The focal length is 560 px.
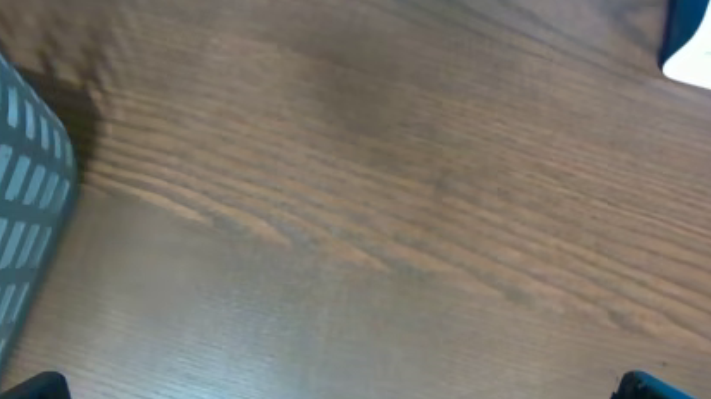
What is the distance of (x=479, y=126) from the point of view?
1.432ft

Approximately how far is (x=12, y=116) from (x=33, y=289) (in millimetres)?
163

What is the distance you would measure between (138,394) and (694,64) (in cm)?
47.7

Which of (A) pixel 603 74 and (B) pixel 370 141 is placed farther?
(A) pixel 603 74

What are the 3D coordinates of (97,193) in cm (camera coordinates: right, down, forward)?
(-18.9, -0.4, 40.0)

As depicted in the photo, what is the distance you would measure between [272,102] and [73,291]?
0.199m

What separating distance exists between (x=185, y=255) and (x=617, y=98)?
35.6cm

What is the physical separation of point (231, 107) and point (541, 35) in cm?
25.2

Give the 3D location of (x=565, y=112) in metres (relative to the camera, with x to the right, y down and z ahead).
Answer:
(0.164, -0.068, 0.445)

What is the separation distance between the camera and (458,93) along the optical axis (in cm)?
43.9

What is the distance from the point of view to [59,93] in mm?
409

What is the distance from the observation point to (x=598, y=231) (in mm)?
432

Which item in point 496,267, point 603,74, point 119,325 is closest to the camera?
point 119,325

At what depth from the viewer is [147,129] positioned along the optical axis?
41.1 centimetres

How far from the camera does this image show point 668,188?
443 mm

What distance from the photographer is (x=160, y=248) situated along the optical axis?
39.8 centimetres

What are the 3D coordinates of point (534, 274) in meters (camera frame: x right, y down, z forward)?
(0.133, 0.056, 0.422)

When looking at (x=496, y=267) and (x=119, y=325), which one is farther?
(x=496, y=267)

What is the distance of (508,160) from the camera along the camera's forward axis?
434mm

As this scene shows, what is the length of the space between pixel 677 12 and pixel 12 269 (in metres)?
0.511

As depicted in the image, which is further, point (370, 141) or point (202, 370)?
point (370, 141)

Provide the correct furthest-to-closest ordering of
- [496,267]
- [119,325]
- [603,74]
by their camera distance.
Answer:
1. [603,74]
2. [496,267]
3. [119,325]

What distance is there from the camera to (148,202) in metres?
0.402
